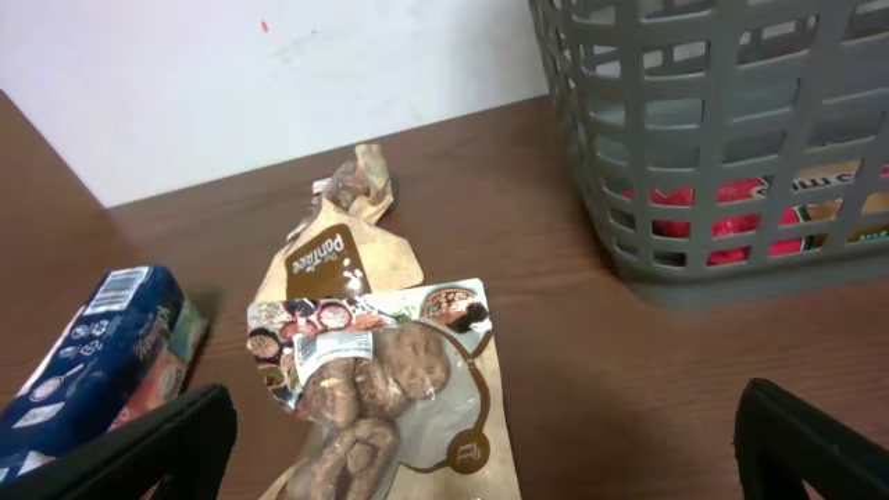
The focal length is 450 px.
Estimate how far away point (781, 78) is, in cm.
16.7
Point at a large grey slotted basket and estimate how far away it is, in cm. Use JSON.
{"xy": [714, 92], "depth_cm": 17.2}
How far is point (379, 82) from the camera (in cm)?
58.4
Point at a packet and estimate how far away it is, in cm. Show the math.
Position in the image: (378, 361)
Edge pixels: (285, 408), (501, 388)
Size in pixels = sqrt((501 - 285)^2 + (408 - 388)^2) = 217 px
Physical size: about 12.7 cm
Depth = focal length * physical size / size in pixels = 450 * 12.7 / 217 = 26.3 cm
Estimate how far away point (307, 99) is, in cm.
59.6
